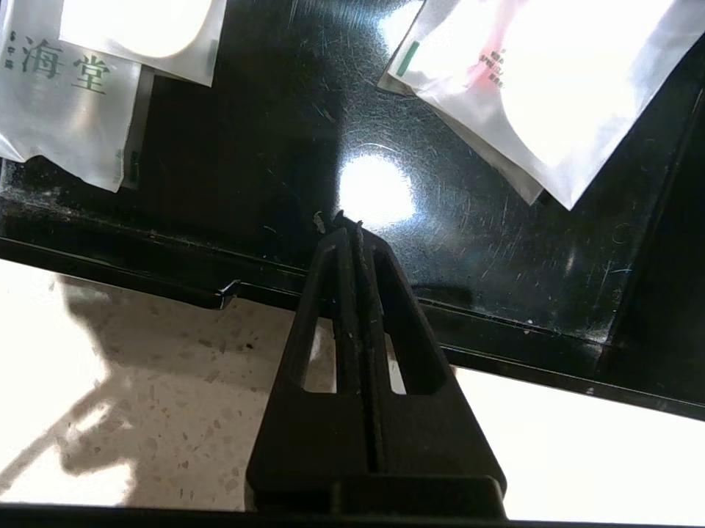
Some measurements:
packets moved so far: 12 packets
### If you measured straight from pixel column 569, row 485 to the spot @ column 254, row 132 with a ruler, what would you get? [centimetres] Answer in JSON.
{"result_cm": 16}

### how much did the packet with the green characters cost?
i can't tell its price from the photo.

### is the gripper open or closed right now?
it looks closed

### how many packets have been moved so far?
12 packets have been moved so far.

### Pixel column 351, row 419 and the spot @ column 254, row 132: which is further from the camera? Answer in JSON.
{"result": "spot @ column 254, row 132"}

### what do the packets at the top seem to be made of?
they seem to be made of thin, translucent plastic.

